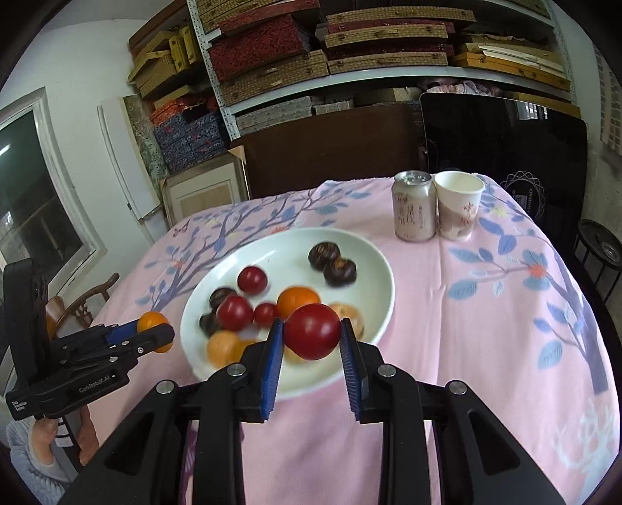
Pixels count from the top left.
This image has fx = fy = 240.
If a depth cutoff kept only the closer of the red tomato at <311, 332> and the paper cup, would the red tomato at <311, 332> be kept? yes
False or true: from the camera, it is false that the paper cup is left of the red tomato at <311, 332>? true
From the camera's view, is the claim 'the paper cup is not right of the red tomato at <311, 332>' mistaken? yes
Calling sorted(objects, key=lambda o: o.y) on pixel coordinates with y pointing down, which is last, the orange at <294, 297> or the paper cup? the orange
